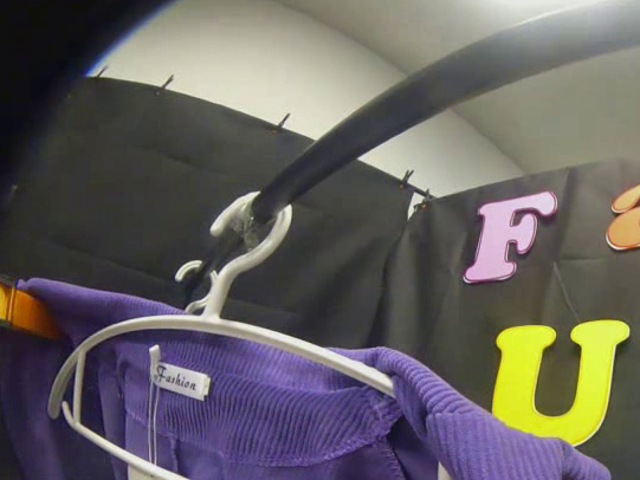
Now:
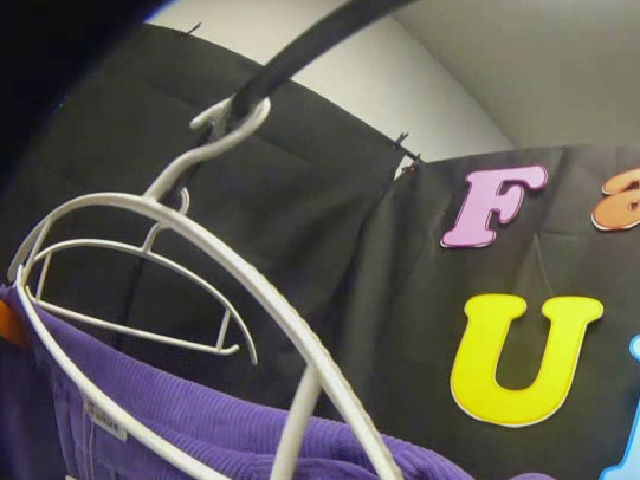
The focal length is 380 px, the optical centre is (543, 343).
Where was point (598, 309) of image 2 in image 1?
[624, 330]
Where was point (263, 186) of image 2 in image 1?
hidden
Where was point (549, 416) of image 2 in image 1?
[590, 438]
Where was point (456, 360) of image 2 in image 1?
[494, 393]
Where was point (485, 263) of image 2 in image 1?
[510, 295]
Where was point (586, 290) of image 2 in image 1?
[610, 312]
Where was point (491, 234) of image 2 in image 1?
[512, 266]
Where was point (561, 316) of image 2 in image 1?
[590, 340]
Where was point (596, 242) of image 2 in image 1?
[614, 263]
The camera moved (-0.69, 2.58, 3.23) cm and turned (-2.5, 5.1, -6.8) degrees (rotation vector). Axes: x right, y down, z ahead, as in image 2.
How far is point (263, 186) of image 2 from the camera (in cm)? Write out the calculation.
Match in image 1: hidden, so can't triangulate
Depth ≈ 76.2 cm
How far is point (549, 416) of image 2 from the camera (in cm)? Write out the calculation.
Match in image 1: (590, 438)
Lens distortion: too large to triangulate
Depth ≈ 67.5 cm
